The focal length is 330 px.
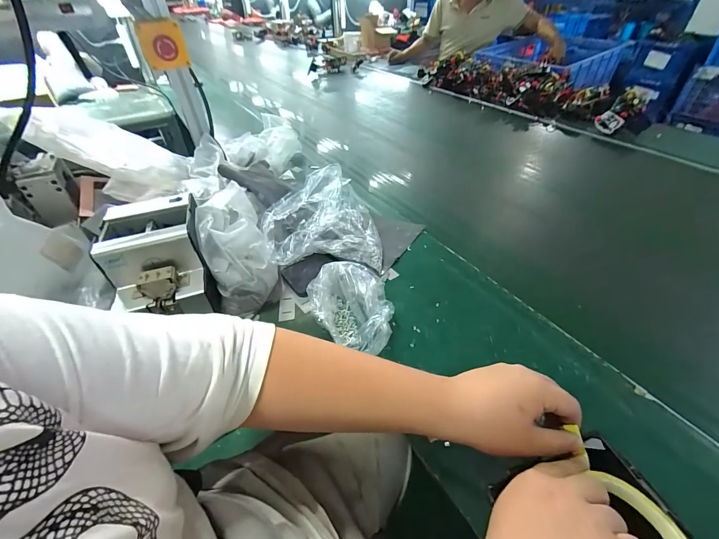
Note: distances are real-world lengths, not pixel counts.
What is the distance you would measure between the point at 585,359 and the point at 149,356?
0.519 m

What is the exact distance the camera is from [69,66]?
160.0 cm

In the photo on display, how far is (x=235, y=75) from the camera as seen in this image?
2.276 m

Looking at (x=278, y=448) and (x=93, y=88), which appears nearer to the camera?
(x=278, y=448)

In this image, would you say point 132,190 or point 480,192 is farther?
point 480,192

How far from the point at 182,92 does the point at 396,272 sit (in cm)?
60.5

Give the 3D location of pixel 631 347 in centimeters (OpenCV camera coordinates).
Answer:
(58.5, 16.7, 70.3)

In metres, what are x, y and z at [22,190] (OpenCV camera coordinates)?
(-0.538, -0.127, 0.522)

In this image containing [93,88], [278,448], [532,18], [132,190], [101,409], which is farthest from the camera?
[532,18]

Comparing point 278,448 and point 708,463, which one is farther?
point 278,448

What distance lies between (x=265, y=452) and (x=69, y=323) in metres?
0.371

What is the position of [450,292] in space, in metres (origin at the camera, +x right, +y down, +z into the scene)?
(0.156, 0.040, 0.561)

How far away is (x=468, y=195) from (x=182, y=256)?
0.811 meters

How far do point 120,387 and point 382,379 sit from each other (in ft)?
0.691

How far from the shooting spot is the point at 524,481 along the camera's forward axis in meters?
0.261

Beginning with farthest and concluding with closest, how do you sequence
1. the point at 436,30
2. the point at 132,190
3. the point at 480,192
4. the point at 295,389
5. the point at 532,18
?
1. the point at 436,30
2. the point at 532,18
3. the point at 480,192
4. the point at 132,190
5. the point at 295,389

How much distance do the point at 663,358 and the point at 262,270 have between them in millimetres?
813

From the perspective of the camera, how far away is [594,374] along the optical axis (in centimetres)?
43.8

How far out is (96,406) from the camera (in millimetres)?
213

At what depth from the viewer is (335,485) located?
48.0 cm

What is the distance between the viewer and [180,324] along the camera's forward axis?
287 mm

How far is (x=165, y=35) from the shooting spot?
577 mm

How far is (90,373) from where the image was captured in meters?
0.214
